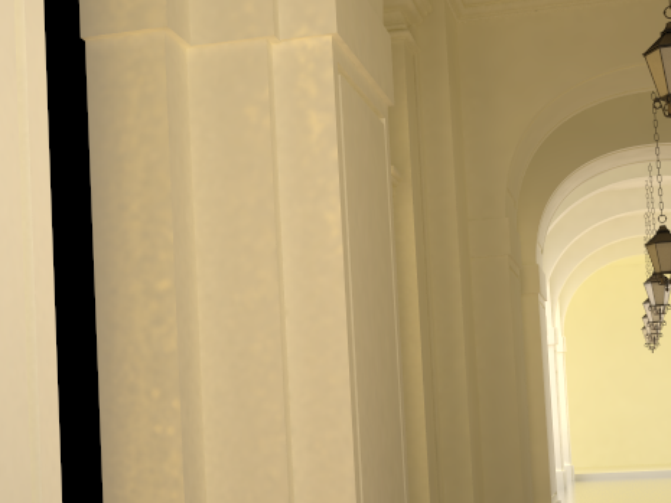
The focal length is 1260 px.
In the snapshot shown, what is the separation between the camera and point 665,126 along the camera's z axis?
18.6m

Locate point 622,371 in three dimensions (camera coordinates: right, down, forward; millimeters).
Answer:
(9081, 3801, 39801)

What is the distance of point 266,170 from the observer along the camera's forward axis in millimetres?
6053

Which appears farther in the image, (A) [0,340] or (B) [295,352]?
(B) [295,352]

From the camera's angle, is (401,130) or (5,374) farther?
(401,130)

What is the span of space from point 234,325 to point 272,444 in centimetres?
60

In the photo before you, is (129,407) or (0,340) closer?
(0,340)

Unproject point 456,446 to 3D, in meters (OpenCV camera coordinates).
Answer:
(1.28, 2.06, 13.23)

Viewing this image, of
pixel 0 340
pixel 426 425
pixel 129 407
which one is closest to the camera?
pixel 0 340

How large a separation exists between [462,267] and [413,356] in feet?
4.80

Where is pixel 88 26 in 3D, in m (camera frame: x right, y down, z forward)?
(-1.15, -1.04, 5.97)

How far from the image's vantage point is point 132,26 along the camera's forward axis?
5924 mm

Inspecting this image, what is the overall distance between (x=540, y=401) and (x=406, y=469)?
1166 centimetres

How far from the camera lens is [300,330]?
19.7 feet

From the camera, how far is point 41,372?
285cm

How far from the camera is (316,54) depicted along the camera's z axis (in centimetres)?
617

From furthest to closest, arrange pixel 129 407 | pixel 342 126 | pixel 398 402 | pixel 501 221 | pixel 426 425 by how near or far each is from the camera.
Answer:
1. pixel 501 221
2. pixel 426 425
3. pixel 398 402
4. pixel 342 126
5. pixel 129 407

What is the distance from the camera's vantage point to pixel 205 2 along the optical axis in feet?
20.3

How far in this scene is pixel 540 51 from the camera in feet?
47.8

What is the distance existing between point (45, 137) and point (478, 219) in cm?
1173

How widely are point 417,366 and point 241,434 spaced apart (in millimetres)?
6862

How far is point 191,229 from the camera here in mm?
6054

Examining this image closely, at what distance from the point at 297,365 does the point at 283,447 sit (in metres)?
0.40
